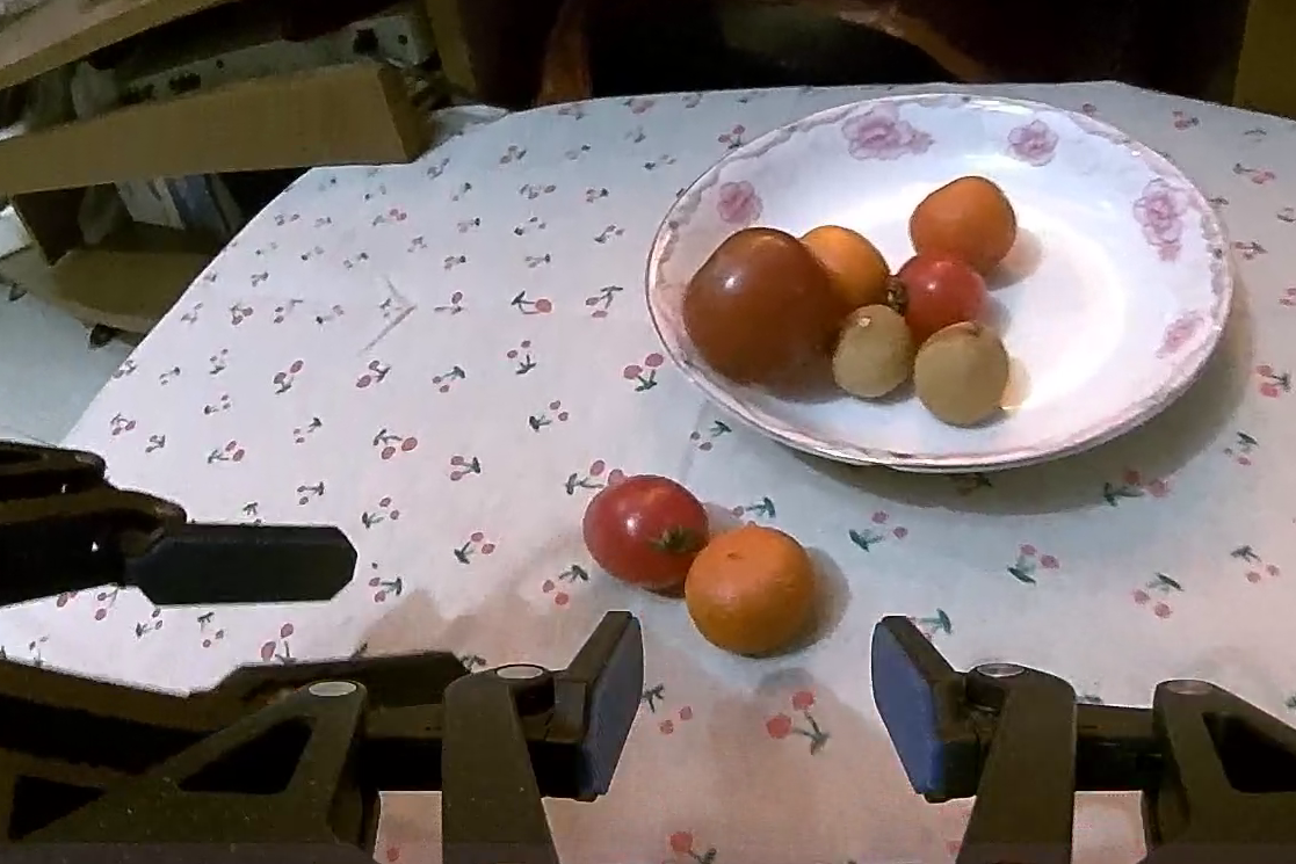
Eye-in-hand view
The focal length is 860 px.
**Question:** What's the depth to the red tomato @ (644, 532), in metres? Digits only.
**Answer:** 0.213

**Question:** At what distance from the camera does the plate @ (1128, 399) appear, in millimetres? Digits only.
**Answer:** 220

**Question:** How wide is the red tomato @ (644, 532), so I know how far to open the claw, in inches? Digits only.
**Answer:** 1.2

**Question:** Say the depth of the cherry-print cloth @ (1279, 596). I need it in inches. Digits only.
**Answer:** 7.6

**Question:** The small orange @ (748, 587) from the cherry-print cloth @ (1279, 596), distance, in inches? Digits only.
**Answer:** 5.5

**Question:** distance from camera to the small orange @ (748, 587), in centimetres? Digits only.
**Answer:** 20.1

